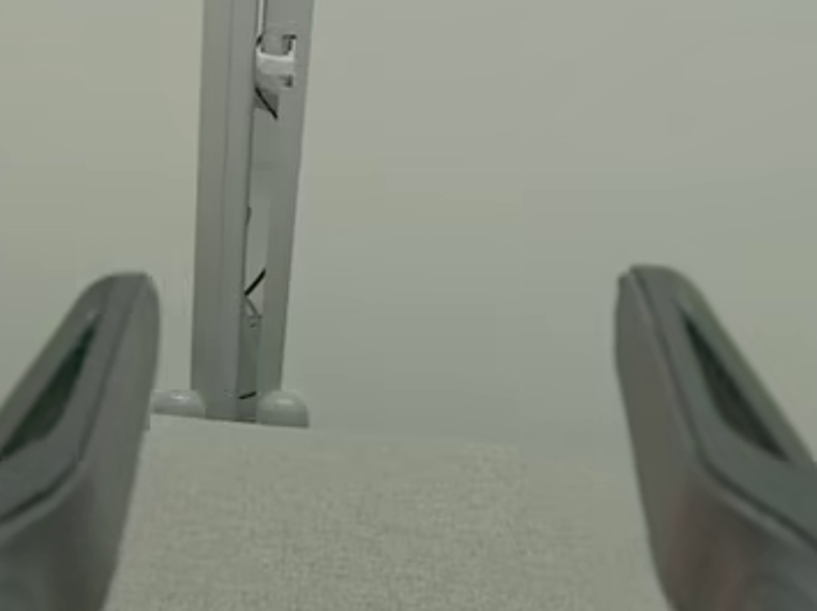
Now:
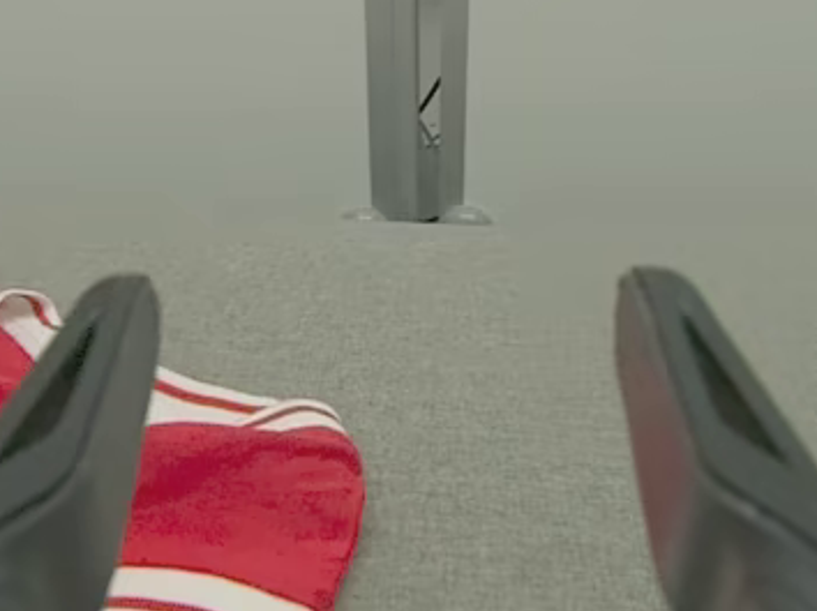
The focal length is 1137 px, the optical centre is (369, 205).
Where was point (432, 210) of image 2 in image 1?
[249, 397]
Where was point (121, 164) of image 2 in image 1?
out of view
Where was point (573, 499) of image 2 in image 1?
out of view
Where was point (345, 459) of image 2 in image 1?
out of view
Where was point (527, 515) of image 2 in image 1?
out of view
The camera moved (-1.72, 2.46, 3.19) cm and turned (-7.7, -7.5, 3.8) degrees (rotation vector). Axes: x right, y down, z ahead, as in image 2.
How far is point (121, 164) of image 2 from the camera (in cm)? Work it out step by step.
Match in image 1: out of view, so can't triangulate
Depth by eye ≈ 83.1 cm
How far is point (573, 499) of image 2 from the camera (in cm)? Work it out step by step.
Match in image 1: out of view, so can't triangulate
Depth by eye ≈ 31.7 cm
